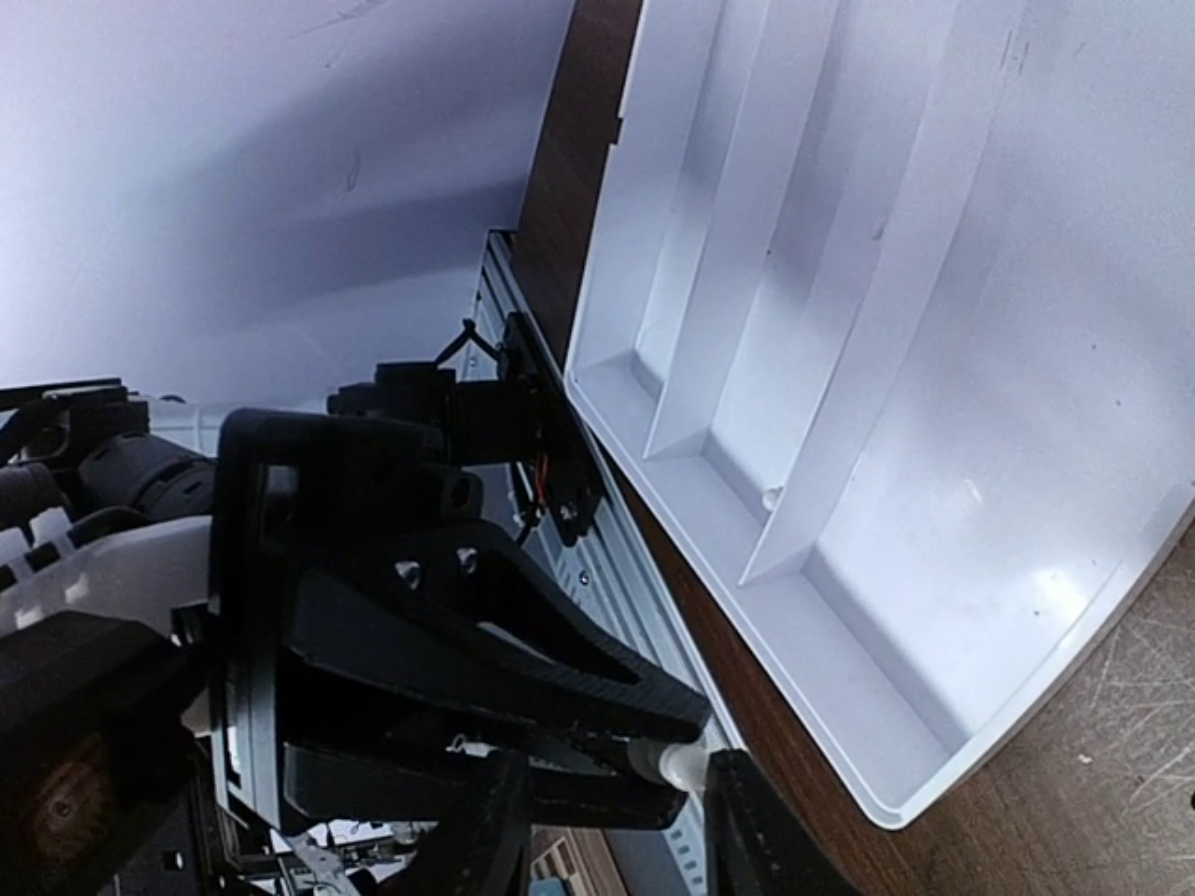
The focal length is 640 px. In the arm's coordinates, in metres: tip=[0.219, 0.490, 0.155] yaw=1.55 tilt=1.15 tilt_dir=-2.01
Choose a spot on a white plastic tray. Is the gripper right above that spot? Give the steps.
White plastic tray: at (882, 355)
Going straight down, the gripper lands at: (617, 782)
Gap right in the picture ≈ -0.048 m (measured in the arm's xy plane; from this camera angle, the point appears right of the landing spot)
Gap up in the picture ≈ 0.077 m
Picture right, in the arm's axes = (cos(yaw), sin(yaw)) = (cos(1.55), sin(1.55)) = (0.021, 1.000)
Picture up, in the arm's axes = (-sin(yaw), cos(yaw)) = (-1.000, 0.021)
Move = gap right · picture right + gap up · picture up = -0.048 · (0.021, 1.000) + 0.077 · (-1.000, 0.021) = (-0.078, -0.046) m
New position = tip + move = (0.219, 0.490) + (-0.078, -0.046) = (0.141, 0.444) m
Length of the move = √((-0.078)² + (-0.046)²) = 0.091 m
Lined up (within 0.02 m)? 0.091 ≥ 0.02, so no
